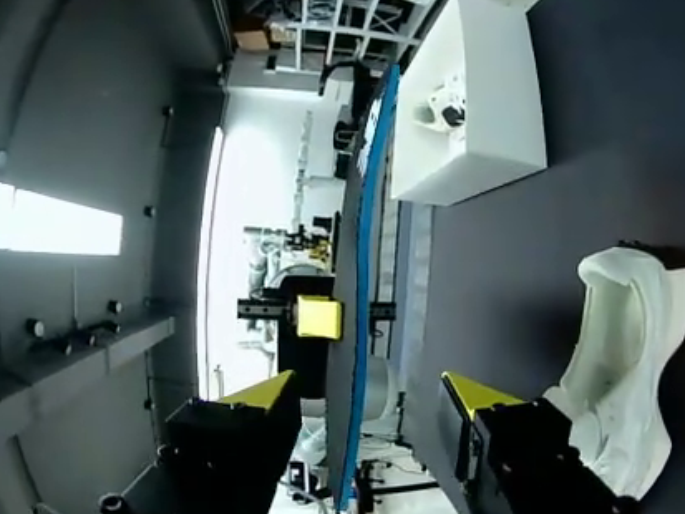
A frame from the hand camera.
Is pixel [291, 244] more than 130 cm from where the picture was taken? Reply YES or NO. YES.
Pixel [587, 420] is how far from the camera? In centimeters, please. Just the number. 18.7
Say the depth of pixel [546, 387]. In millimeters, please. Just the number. 400
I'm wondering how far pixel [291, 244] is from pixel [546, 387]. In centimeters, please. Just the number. 144.2
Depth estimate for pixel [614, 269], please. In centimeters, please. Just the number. 20.8
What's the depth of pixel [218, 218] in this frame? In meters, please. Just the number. 4.787
